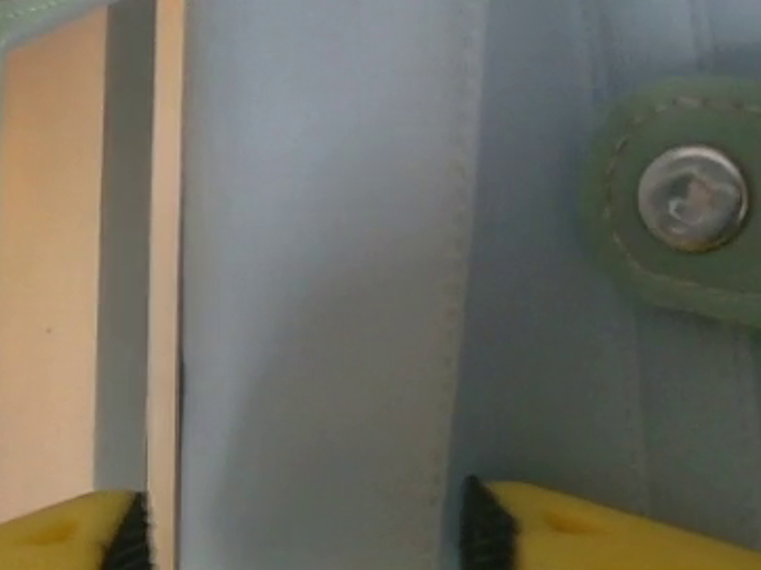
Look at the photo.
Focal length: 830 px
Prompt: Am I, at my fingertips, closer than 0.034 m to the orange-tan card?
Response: no

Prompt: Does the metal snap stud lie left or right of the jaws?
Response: right

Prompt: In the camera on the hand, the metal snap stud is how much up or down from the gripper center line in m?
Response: up 0.043

